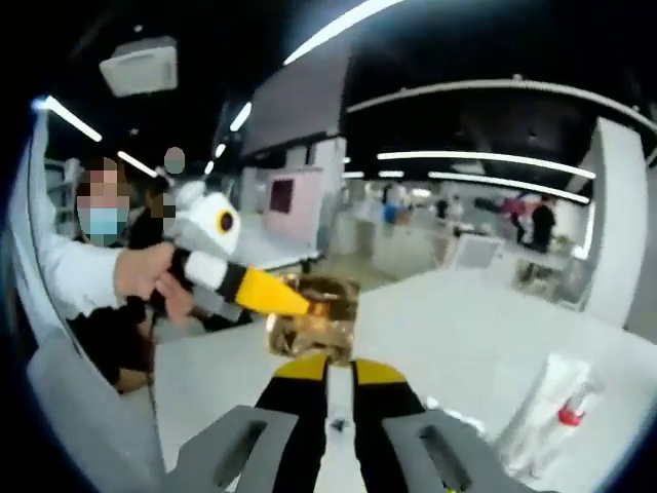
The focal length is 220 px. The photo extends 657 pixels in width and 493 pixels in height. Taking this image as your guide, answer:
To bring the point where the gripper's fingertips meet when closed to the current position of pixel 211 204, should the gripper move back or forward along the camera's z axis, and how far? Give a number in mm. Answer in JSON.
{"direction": "forward", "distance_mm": 58}

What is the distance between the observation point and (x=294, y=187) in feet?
2.16

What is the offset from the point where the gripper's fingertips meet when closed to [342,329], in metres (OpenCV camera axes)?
(-0.011, -0.008, 0.010)

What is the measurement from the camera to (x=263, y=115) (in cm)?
62.9

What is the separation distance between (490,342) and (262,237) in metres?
0.79

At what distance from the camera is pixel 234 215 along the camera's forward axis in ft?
0.70

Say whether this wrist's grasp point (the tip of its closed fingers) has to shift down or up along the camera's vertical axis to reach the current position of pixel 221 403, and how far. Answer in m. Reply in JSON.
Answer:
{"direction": "down", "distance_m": 0.171}

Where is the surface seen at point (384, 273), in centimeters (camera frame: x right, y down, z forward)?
(58.2, 23.4, 288.7)

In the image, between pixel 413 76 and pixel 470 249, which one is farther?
pixel 413 76

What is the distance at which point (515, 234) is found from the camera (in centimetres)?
287.1

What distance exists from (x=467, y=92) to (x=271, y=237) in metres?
3.08

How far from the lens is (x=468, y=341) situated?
1.407 feet

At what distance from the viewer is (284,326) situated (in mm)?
143

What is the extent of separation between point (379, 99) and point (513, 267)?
9.289 ft

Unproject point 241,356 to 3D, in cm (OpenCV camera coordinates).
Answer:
(-19.2, 19.5, 35.9)

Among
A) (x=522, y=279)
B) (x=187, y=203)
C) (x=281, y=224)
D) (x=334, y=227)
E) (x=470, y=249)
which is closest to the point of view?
(x=187, y=203)

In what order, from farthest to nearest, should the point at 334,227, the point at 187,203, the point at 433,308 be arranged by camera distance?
1. the point at 334,227
2. the point at 433,308
3. the point at 187,203

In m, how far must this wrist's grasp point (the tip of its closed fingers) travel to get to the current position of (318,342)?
0.03

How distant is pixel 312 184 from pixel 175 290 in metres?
0.49

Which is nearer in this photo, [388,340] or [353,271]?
[388,340]

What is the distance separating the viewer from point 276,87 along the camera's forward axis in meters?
0.58

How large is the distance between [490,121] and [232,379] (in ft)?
12.32

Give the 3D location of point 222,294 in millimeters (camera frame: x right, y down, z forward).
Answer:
(-84, 27, 136)

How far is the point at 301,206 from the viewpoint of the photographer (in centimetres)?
63.4

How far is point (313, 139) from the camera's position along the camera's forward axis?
0.44 meters

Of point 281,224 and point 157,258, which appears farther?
point 281,224

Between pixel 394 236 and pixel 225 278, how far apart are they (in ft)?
8.78
